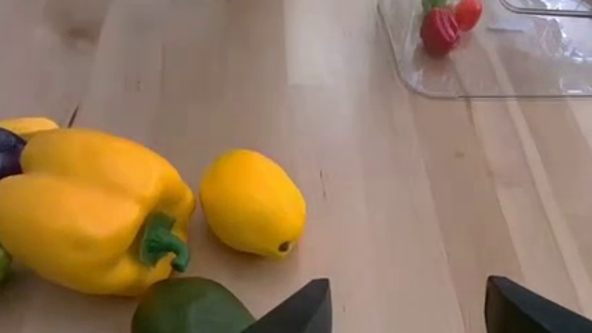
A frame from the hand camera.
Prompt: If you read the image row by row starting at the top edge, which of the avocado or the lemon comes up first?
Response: the lemon

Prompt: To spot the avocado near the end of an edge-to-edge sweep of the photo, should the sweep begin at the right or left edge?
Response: right

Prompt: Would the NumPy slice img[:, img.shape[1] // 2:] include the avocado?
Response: no

